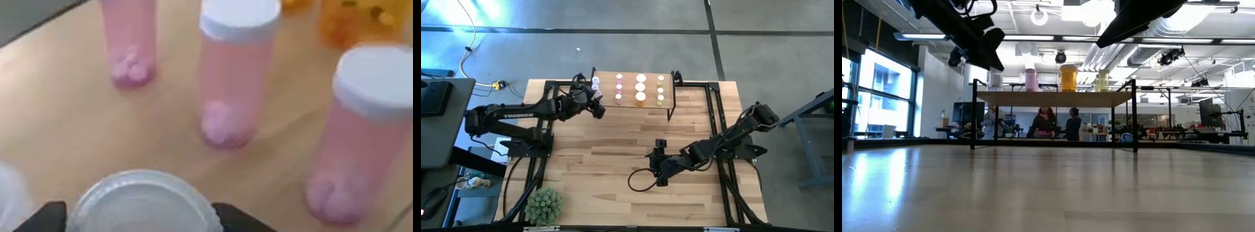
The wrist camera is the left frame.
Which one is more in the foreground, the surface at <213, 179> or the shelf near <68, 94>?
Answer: The surface at <213, 179> is in front.
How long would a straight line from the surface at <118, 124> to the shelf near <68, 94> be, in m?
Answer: approx 0.033 metres
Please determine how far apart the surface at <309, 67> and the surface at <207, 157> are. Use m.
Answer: Looks like 0.077 metres.
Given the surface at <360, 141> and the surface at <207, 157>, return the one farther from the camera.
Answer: I think the surface at <207, 157>.
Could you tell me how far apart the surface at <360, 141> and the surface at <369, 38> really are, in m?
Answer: Close to 0.120 metres.
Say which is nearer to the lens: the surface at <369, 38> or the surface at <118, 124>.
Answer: The surface at <118, 124> is the nearer one.
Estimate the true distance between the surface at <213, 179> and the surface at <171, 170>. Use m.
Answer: I'd say 0.017 metres.
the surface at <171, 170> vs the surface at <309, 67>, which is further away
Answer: the surface at <309, 67>
